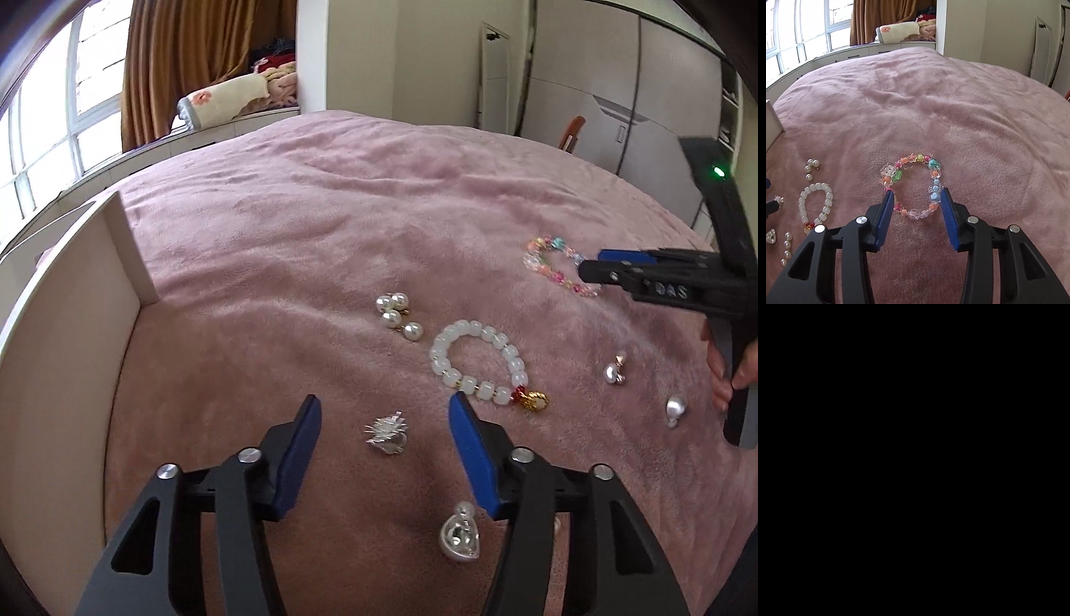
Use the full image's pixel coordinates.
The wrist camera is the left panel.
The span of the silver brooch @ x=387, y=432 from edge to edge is 21 millimeters.
